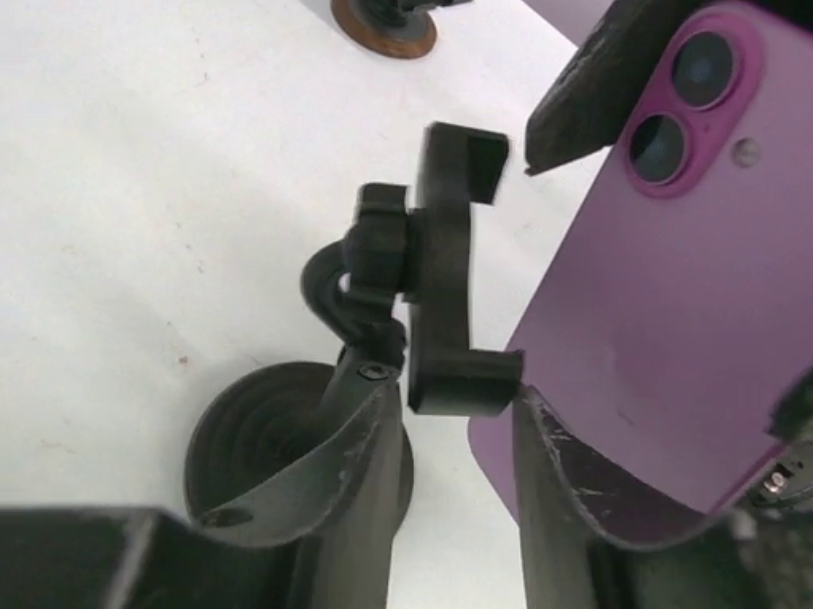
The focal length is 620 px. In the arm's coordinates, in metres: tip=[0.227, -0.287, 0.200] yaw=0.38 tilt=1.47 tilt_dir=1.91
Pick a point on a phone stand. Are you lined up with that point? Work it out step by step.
Phone stand: at (443, 274)
Spot straight below the gripper: (455, 384)
Gap right in the picture ~ -0.009 m
Gap up in the picture ~ 0.021 m
Picture right, in the arm's axes = (cos(yaw), sin(yaw)) = (cos(0.38), sin(0.38)) = (0.929, 0.371)
Picture up, in the arm's axes = (-sin(yaw), cos(yaw)) = (-0.371, 0.929)
Move = gap right * picture right + gap up * picture up = -0.009 * (0.929, 0.371) + 0.021 * (-0.371, 0.929) = (-0.016, 0.016) m
Goal = tip + move = (0.227, -0.287) + (-0.016, 0.016) = (0.211, -0.271) m
Length of the move = sqrt((-0.016)**2 + 0.016**2) = 0.023 m
Lined up (within 0.02 m)? 0.023 >= 0.02, so no
